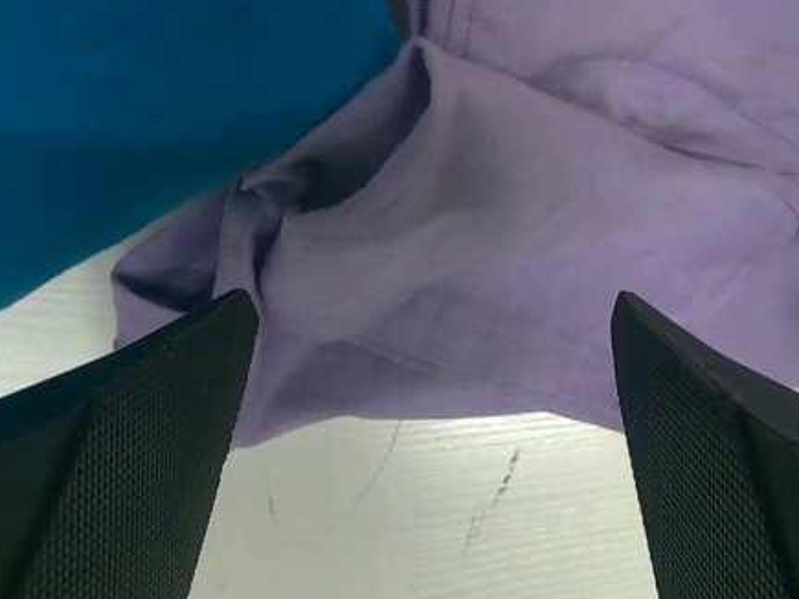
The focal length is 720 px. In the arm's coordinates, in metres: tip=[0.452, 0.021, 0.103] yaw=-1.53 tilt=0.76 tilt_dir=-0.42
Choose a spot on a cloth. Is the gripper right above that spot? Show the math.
Cloth: at (728, 87)
Going straight down, the gripper lands at: (333, 222)
Error right in the image: about 0.141 m
Error up in the image: about 0.042 m
Image right, in the arm's axes = (cos(yaw), sin(yaw)) = (cos(-1.53), sin(-1.53)) = (0.041, -0.999)
Image up, in the arm's axes = (-sin(yaw), cos(yaw)) = (0.999, 0.041)
Move = error right * image right + error up * image up = 0.141 * (0.041, -0.999) + 0.042 * (0.999, 0.041) = (0.048, -0.139) m
New position = tip + move = (0.452, 0.021) + (0.048, -0.139) = (0.500, -0.118) m
Length of the move = sqrt(0.048^2 + (-0.139)^2) = 0.147 m
Lined up (within 0.02 m)? 0.147 >= 0.02, so no
